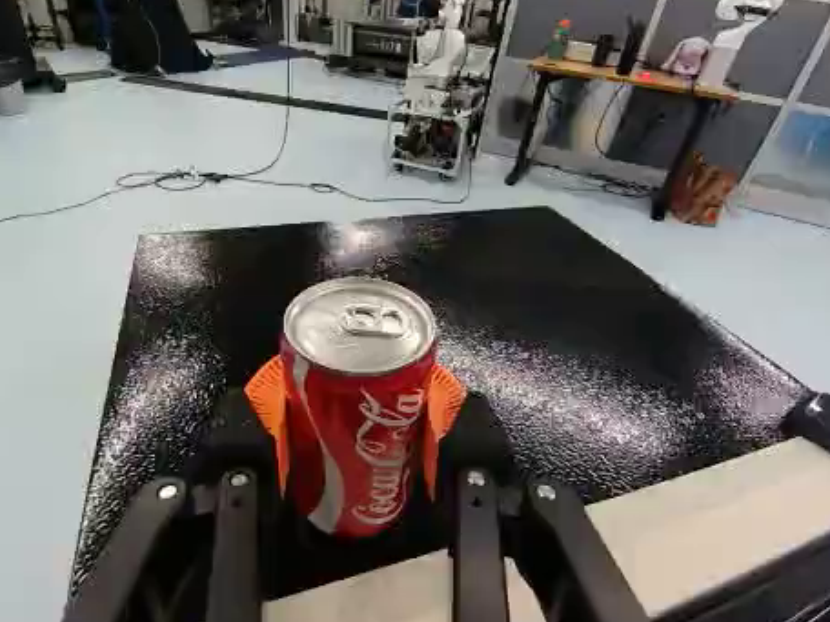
(1) Does a 20 mm opening suffice to grasp the red drink can across its width? (yes/no)
Solution: no
(2) What is the longest measurement of the red drink can, in millimeters?
Solution: 115 mm end to end.
(3) How far back from the lens is the red drink can, in millimeters?
Solution: I'd say 164 mm.
